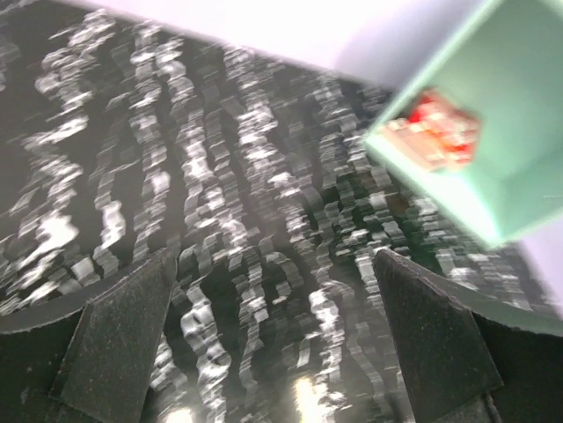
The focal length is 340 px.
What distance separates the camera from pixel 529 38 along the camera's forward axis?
2.049 ft

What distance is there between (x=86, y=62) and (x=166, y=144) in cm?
17.2

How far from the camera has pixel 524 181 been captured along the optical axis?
724mm

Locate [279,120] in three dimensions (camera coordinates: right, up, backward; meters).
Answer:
(-0.006, 0.168, -0.610)

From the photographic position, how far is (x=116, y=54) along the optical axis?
0.519 metres

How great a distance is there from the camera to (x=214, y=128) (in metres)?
0.528

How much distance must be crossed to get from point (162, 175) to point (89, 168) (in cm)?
8.3

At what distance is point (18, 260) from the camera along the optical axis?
0.322m

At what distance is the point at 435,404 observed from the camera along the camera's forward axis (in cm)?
9.7

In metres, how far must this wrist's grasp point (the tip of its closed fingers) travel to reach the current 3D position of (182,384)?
0.250

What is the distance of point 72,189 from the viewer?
1.249 feet

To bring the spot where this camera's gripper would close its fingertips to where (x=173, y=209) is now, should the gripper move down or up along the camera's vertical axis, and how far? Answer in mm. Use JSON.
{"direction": "up", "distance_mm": 26}

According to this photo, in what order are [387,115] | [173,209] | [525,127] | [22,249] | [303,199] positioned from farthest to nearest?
[525,127] > [387,115] > [303,199] > [173,209] > [22,249]

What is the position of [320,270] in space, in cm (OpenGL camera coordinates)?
(5.2, -7.8, -47.6)

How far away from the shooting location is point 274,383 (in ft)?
1.207

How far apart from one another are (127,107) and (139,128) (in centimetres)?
4.0

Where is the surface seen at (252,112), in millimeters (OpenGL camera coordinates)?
(-51, 176, -590)

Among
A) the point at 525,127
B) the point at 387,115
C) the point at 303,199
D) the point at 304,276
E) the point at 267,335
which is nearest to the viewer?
the point at 267,335

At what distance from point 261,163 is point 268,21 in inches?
11.94

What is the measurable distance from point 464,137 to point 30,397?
737 mm

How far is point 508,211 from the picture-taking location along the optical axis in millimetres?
707

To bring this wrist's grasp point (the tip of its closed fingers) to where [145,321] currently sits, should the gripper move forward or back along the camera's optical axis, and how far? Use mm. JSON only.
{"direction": "back", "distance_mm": 36}

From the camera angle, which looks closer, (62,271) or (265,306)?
(62,271)

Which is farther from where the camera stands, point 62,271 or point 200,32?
point 200,32

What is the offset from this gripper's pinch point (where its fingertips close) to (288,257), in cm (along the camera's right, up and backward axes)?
(0.9, -3.9, -31.4)

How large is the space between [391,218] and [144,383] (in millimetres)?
549

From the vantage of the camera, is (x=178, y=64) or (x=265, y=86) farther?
(x=265, y=86)
